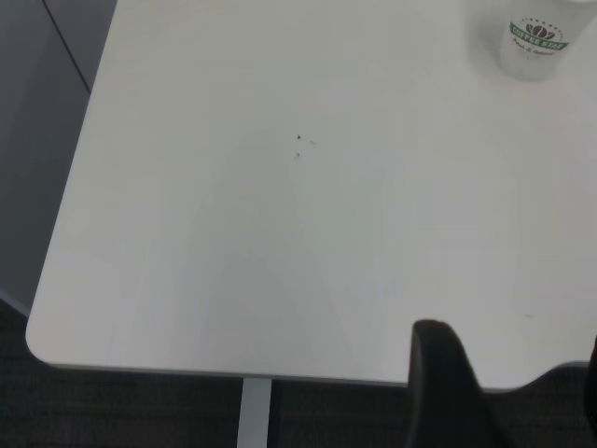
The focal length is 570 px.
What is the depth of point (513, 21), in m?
0.54
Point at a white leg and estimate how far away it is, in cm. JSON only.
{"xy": [254, 420], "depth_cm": 115.5}
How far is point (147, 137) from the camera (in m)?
0.57
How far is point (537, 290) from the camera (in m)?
0.49
